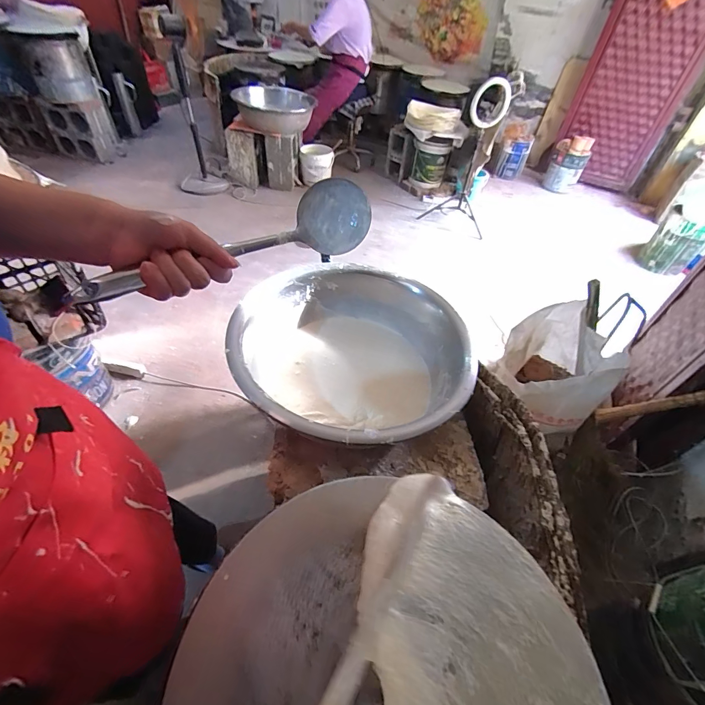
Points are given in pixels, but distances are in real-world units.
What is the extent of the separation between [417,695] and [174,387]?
151.7cm

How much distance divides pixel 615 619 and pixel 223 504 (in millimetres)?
1169

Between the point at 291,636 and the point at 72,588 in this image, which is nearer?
the point at 291,636

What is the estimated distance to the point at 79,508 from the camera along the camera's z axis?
1.331 ft

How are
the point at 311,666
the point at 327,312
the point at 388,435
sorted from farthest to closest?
the point at 327,312 → the point at 388,435 → the point at 311,666

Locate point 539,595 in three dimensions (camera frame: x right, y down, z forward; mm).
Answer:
(193, 251, 379)

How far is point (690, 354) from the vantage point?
4.030 ft

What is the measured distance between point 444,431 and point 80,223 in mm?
728

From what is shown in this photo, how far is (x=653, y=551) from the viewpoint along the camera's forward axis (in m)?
1.221

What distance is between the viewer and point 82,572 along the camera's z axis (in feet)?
1.323

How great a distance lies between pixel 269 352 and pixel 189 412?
83.8 centimetres

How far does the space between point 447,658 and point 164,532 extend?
523 millimetres

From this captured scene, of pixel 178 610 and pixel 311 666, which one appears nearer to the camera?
pixel 311 666

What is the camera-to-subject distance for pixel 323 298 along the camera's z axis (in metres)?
0.974

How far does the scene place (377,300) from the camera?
98.4 cm

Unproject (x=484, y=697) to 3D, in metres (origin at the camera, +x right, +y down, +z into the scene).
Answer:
(0.115, 0.300, 0.319)

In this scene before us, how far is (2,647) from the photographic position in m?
0.348

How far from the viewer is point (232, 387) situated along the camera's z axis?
62.48 inches

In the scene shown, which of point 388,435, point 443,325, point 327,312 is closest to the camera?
point 388,435

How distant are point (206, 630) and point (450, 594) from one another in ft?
0.781

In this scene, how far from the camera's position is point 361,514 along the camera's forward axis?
16.59 inches

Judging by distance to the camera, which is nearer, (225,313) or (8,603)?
(8,603)

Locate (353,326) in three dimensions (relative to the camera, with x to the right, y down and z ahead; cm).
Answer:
(0.3, -7.0, 100.0)
